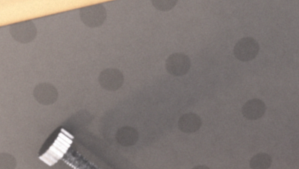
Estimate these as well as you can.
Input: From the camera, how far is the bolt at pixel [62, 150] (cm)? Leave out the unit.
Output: 14.9
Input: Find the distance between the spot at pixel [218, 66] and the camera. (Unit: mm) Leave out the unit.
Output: 153
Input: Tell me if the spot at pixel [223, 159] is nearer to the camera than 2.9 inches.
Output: nope
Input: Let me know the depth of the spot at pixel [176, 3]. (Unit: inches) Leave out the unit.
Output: 5.6
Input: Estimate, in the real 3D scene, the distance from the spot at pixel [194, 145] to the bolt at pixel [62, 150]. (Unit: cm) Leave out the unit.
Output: 5.2
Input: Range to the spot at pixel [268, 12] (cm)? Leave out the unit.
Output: 14.6
